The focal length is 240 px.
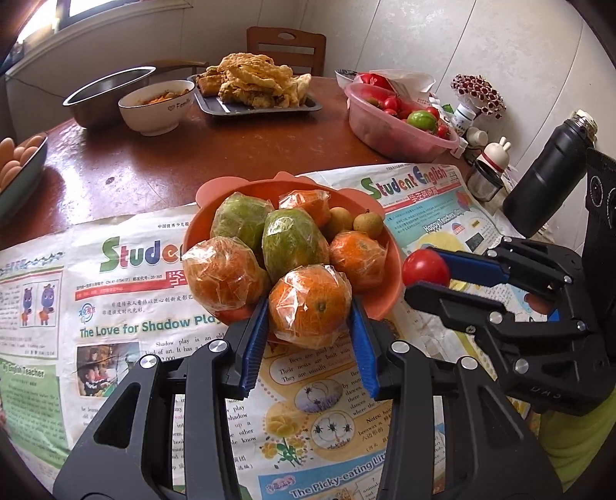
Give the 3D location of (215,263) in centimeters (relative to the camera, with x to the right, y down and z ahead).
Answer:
(-4.3, 0.8, 10.5)

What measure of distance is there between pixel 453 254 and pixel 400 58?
0.97 metres

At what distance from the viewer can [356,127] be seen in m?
0.33

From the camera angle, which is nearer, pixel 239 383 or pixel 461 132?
pixel 239 383

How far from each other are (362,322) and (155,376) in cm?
8.3

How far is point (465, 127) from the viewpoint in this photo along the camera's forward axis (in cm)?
43.8

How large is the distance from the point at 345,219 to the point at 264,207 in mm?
66

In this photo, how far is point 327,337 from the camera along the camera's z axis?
0.10m

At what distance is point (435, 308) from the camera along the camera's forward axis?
10.5 cm

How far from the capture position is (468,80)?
437 mm

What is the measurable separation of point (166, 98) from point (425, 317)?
1.400ft

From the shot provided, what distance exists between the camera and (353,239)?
16.3 centimetres

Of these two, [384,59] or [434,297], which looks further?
[384,59]

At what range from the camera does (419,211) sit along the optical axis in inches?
10.43

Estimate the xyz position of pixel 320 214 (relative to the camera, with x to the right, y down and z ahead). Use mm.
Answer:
(9, -23, 173)

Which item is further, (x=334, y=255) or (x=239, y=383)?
(x=334, y=255)

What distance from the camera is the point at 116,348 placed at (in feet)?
0.35

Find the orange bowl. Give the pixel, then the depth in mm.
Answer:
[389,292], 159 mm
